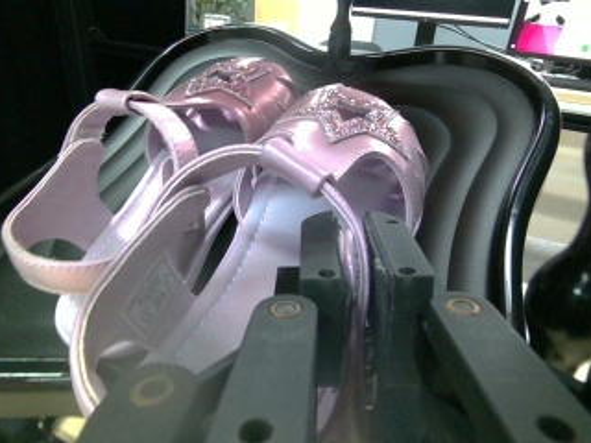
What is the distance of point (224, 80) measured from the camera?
212 millimetres

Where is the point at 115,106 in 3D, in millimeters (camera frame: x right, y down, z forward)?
(-68, -44, 155)

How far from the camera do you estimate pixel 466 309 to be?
68 millimetres

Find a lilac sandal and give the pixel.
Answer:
[228,305]

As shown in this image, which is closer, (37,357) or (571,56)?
(37,357)

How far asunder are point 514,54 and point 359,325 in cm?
172.9

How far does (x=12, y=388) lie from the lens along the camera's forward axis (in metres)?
0.16

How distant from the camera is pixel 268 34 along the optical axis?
303 mm

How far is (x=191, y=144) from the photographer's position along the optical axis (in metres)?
0.15

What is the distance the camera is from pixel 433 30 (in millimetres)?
1597

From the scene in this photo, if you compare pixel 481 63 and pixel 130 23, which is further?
pixel 130 23

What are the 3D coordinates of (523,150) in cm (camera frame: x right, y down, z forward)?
(12.4, -3.9, 21.2)

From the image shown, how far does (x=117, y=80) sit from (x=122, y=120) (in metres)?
1.21

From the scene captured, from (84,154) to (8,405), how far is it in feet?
0.34

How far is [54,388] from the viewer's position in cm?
15.5

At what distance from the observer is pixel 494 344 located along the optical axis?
60mm

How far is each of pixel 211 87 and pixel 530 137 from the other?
0.17m

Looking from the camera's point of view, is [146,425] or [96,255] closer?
[146,425]
